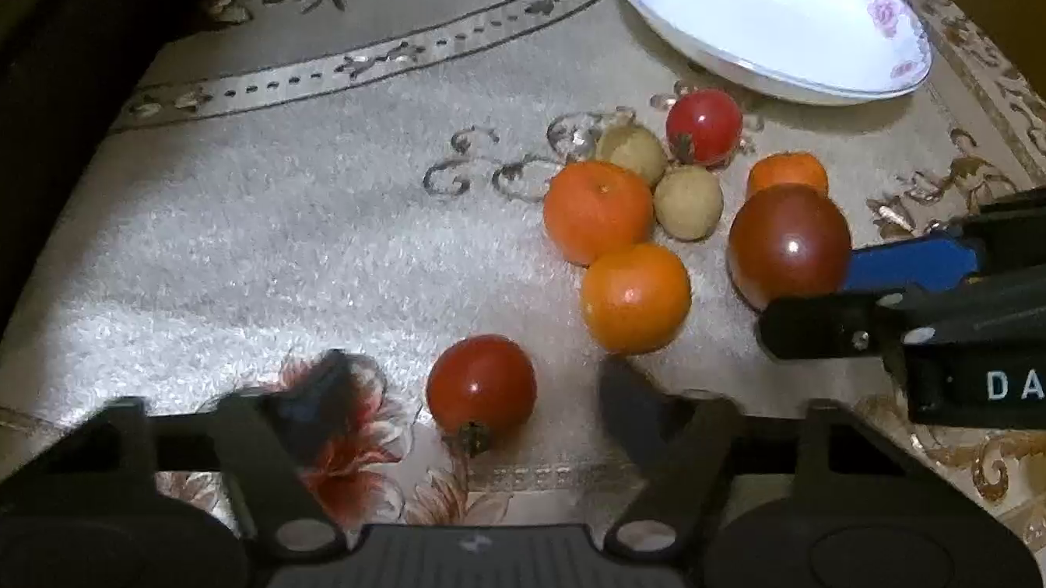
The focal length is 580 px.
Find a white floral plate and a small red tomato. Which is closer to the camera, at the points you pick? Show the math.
White floral plate: at (765, 6), depth ~ 27.7 cm
Small red tomato: at (479, 389), depth ~ 13.4 cm
Comparison: 13.4 < 27.7
Closer to the camera: small red tomato
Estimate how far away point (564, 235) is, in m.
0.17
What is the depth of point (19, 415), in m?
0.14
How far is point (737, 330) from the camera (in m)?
0.17
